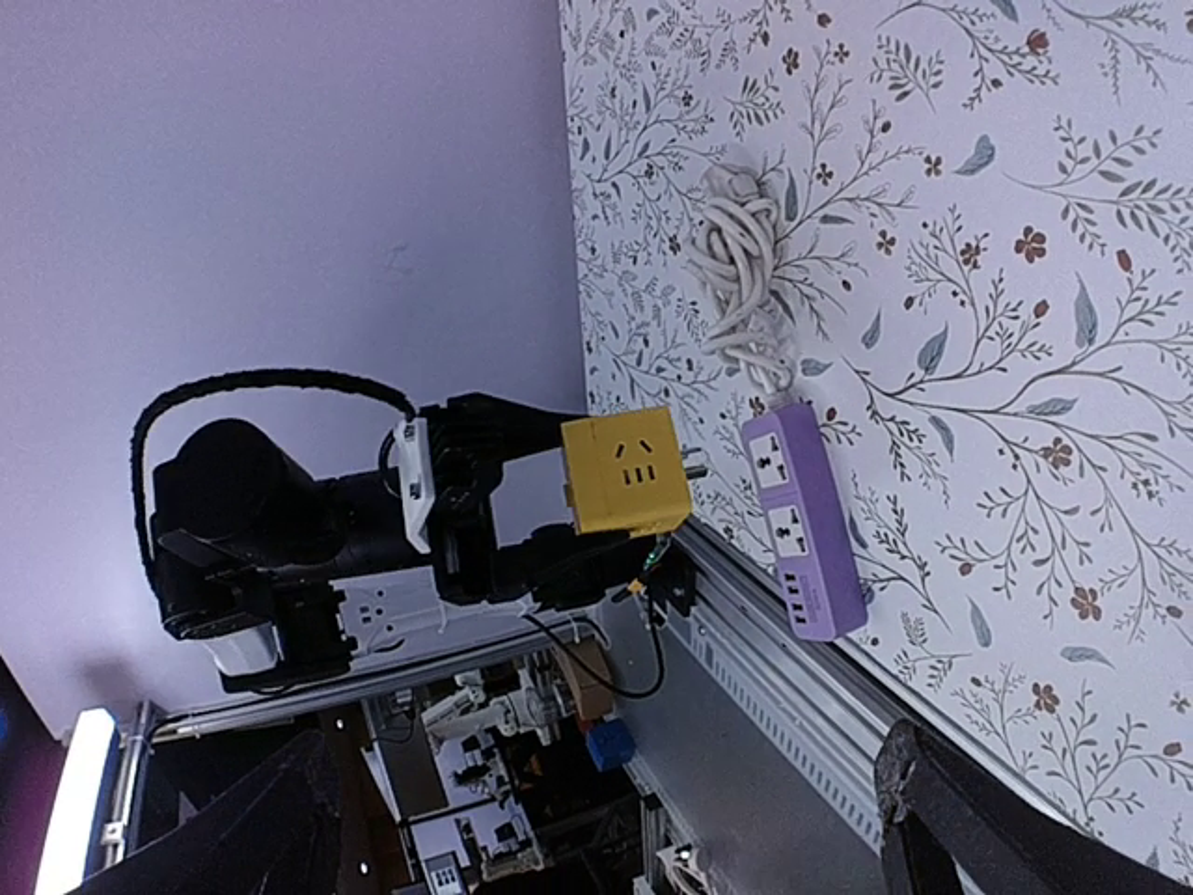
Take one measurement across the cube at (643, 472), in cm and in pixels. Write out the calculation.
Physical size: about 5.8 cm
Opposite edges: (569, 484), (684, 467)
Size in pixels = sqrt((684 - 569)^2 + (484 - 467)^2) = 116 px
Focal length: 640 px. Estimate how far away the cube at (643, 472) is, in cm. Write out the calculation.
Distance = focal length * physical size / size in pixels = 640 * 5.8 / 116 = 32.0 cm
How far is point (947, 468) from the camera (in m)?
0.310
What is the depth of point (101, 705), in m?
0.693
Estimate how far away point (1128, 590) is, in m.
0.212
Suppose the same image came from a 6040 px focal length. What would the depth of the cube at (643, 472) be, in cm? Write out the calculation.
Distance = focal length * physical size / size in pixels = 6040 * 5.8 / 116 = 302.0 cm
